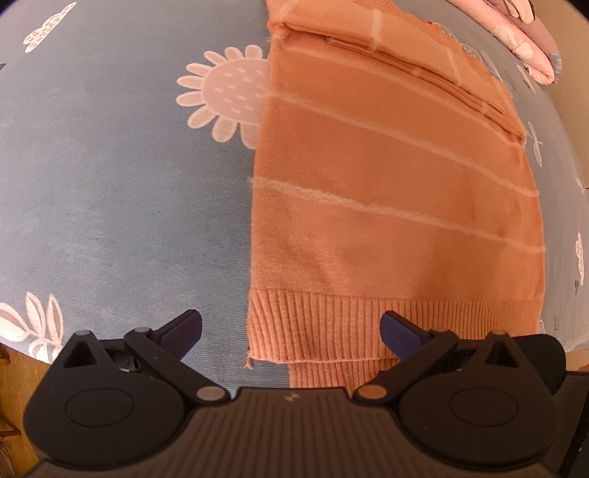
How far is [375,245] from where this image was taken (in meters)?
0.227

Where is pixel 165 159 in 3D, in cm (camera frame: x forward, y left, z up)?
(20.1, 10.3, 7.3)

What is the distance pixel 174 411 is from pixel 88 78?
12.70 inches

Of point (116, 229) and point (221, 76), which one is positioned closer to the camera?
point (116, 229)

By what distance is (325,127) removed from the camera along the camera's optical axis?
0.762 feet

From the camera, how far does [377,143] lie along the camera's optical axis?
0.245 m

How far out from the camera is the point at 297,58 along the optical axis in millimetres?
240

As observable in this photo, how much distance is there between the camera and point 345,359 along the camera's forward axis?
201 millimetres

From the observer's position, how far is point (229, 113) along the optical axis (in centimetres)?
22.1

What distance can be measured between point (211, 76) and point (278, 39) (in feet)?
0.282

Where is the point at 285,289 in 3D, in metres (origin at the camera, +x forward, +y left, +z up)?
(0.199, 0.004, -0.030)

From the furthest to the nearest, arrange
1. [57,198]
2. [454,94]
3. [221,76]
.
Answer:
[454,94], [221,76], [57,198]

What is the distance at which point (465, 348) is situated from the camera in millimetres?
79

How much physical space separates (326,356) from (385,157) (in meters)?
0.187

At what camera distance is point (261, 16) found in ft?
0.840

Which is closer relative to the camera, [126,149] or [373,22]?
[126,149]

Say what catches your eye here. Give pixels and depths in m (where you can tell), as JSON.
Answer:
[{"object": "orange sweater", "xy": [387, 221], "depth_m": 0.234}, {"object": "bed sheet", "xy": [110, 206], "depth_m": 0.185}, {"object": "pink patterned quilt", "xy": [523, 40]}]

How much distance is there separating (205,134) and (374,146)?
15.5 centimetres
